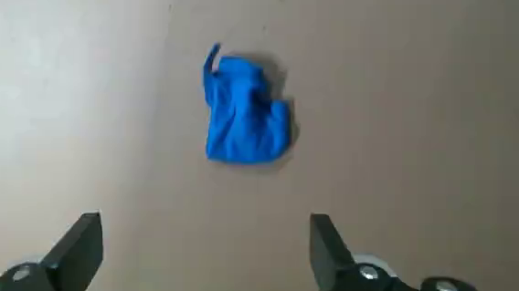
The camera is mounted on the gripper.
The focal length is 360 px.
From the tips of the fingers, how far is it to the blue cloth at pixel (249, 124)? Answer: 31.6 centimeters
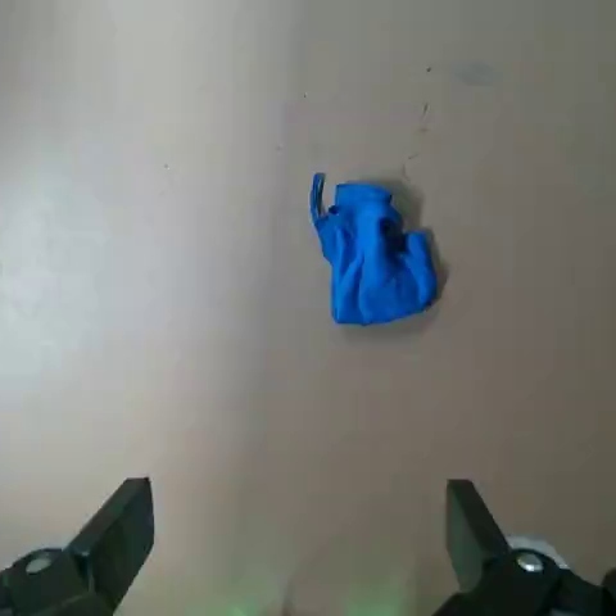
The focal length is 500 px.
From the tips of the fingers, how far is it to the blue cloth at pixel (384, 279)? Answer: 34.8 centimeters
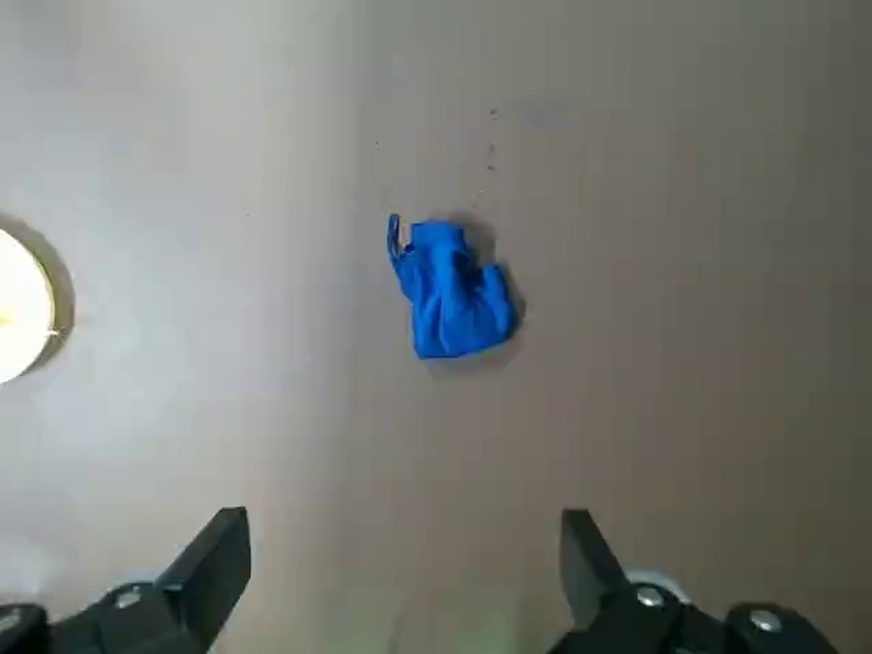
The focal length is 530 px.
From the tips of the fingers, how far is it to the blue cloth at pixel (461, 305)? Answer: 38.6 centimeters
